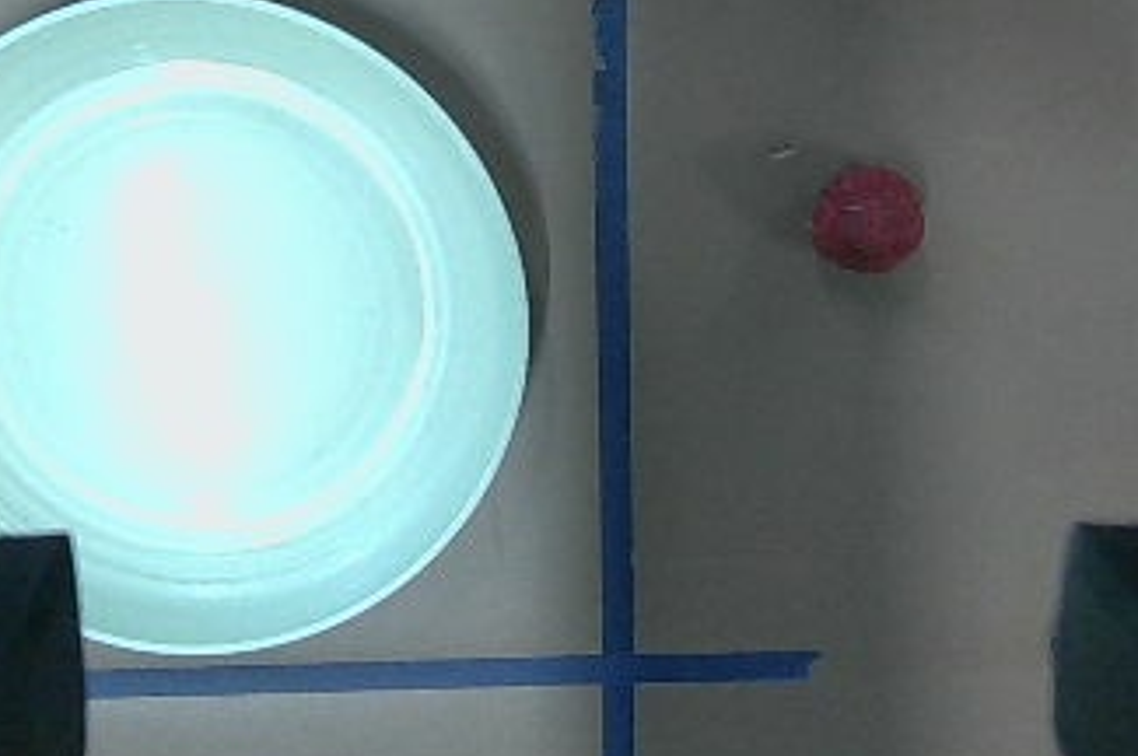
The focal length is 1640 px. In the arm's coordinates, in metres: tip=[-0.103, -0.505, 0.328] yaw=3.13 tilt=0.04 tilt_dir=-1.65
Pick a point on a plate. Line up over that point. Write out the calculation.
Plate: pixel (190, 302)
Spot straight below the gripper: (511, 129)
Error right in the image ≈ -0.095 m
Error up in the image ≈ -0.050 m
Image right, in the arm's axes = (cos(yaw), sin(yaw)) = (cos(3.13), sin(3.13)) = (-1.000, 0.012)
Image up, in the arm's axes = (-sin(yaw), cos(yaw)) = (-0.012, -1.000)
Move = error right · image right + error up · image up = -0.095 · (-1.000, 0.012) + (-0.050) · (-0.012, -1.000) = (0.096, 0.049) m
Goal = tip + move = (-0.103, -0.505) + (0.096, 0.049) = (-0.007, -0.456) m
Distance to move = √(0.096² + 0.049²) = 0.108 m
Lined up to begin with (within 0.02 m)? 0.108 ≥ 0.02, so no
